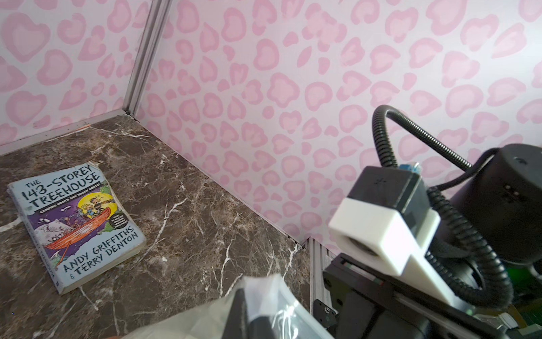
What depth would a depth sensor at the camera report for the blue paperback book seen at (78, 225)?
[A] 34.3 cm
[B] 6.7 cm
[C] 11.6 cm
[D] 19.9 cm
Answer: A
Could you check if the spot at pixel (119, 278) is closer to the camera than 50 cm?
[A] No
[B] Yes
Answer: B
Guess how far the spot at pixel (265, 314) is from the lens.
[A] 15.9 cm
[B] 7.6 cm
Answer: B
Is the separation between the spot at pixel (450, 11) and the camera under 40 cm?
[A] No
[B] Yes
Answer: A
